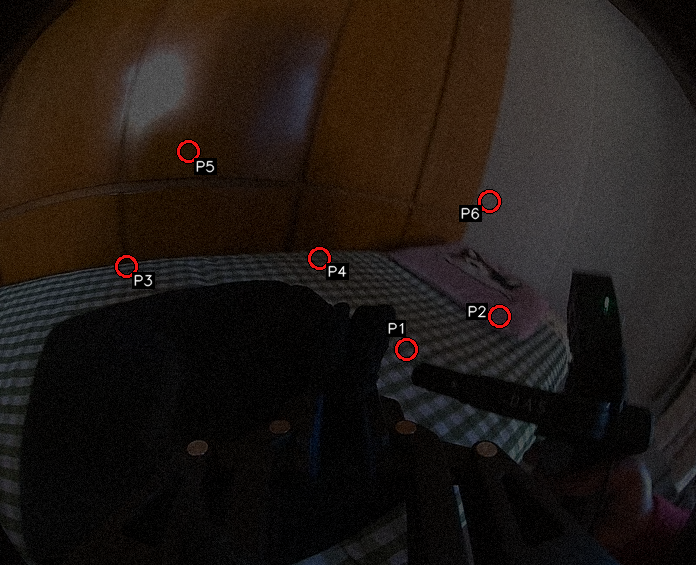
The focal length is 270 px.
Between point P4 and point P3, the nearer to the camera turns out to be point P3.
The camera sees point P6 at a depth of 94 cm.
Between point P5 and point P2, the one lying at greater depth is point P2.
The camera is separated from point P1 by 36 cm.
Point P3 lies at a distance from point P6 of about 121 cm.
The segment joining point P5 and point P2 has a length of 70 cm.
